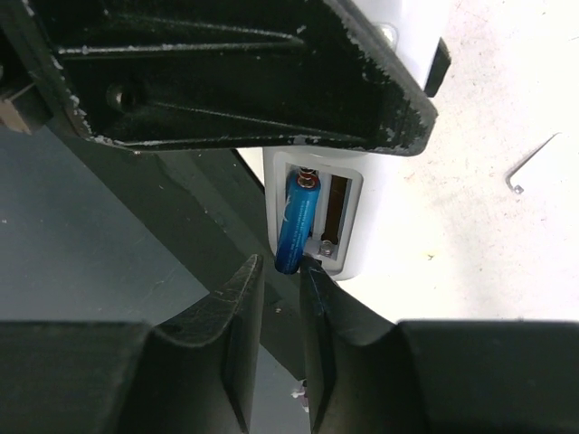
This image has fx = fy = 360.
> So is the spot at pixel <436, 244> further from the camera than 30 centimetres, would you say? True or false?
true
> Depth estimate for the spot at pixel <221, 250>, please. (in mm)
400 millimetres
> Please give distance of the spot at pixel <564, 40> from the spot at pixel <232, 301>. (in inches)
13 inches
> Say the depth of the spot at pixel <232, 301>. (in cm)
9 centimetres
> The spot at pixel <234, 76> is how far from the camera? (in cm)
8 centimetres
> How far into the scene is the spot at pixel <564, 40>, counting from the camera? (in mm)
280 millimetres
